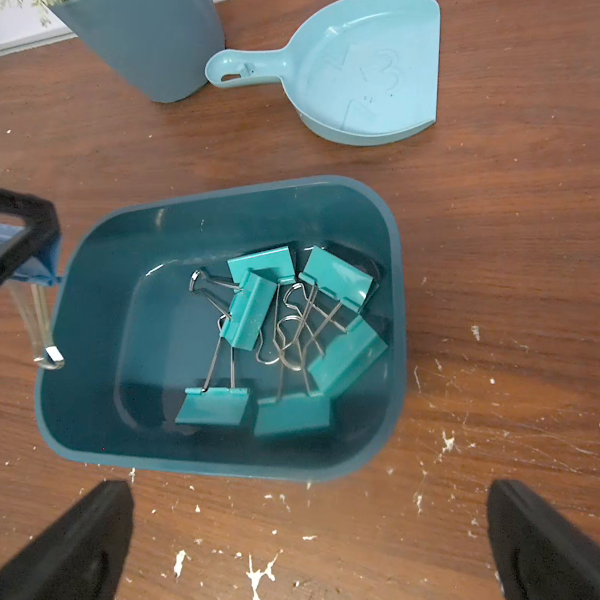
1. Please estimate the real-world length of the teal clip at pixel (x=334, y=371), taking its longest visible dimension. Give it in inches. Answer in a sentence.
Tip to tip, the teal clip at pixel (x=334, y=371) measures about 2.1 in.
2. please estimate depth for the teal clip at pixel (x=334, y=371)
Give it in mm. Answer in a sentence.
The teal clip at pixel (x=334, y=371) appears at a camera distance of 258 mm.
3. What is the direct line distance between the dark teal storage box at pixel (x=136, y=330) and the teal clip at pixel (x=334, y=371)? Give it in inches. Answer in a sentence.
The segment joining the dark teal storage box at pixel (x=136, y=330) and the teal clip at pixel (x=334, y=371) has a length of 7.0 in.
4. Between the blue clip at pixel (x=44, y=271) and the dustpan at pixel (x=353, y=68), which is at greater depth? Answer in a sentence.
Between the blue clip at pixel (x=44, y=271) and the dustpan at pixel (x=353, y=68), the one lying at greater depth is the dustpan.
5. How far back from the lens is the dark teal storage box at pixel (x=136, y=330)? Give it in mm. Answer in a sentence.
The camera is separated from the dark teal storage box at pixel (x=136, y=330) by 332 mm.
